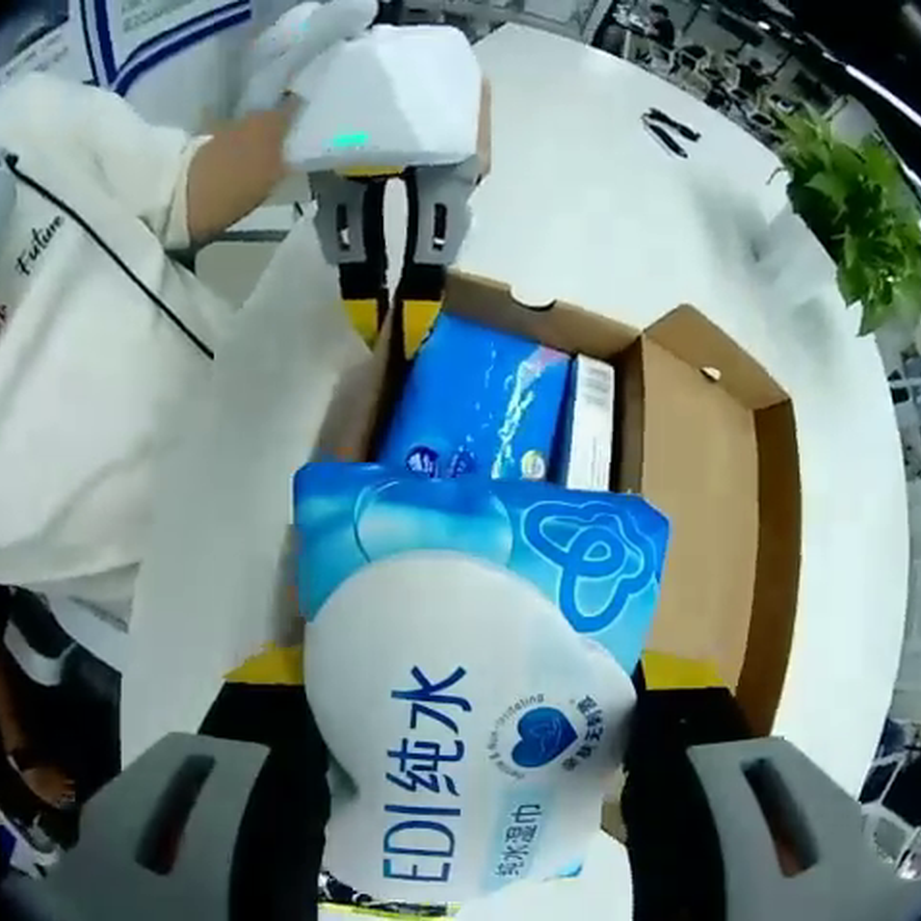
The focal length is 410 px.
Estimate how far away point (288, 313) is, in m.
0.287
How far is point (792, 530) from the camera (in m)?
0.227
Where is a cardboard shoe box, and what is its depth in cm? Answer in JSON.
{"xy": [706, 442], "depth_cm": 23.8}
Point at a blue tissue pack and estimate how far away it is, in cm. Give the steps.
Position in the image: (478, 409)
Opposite edges: (405, 385), (554, 433)
Size in the image = sqrt((554 - 405)^2 + (433 - 385)^2) = 157 px
Real size ≈ 9.1 cm
Depth = focal length * real size / size in the image = 410 * 9.1 / 157 = 23.8 cm
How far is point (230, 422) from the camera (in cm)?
25.7
